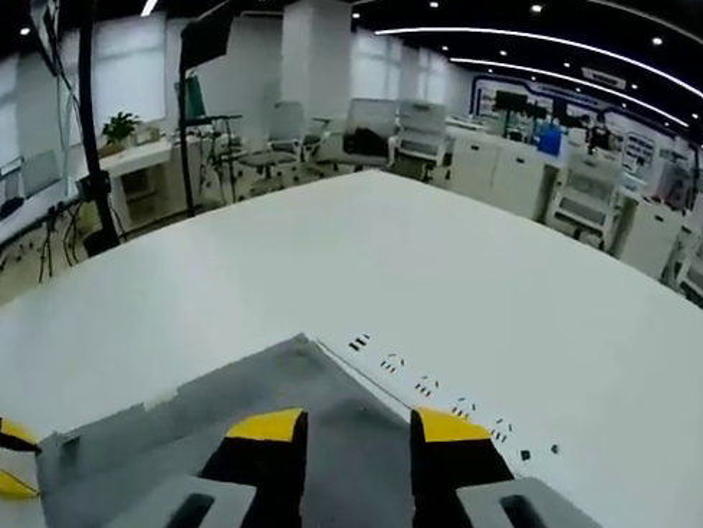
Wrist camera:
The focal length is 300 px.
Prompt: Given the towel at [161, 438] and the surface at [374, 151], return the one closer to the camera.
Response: The towel at [161, 438] is closest.

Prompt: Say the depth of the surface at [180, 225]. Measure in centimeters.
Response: I'd estimate 56.4cm.

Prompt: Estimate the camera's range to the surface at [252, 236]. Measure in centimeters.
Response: Estimated at 51.6cm.

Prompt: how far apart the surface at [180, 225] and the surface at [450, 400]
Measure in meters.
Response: Straight line: 0.585m.

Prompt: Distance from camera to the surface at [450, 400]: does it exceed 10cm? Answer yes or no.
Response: yes

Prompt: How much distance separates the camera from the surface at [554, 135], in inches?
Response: It's about 88.1in away.

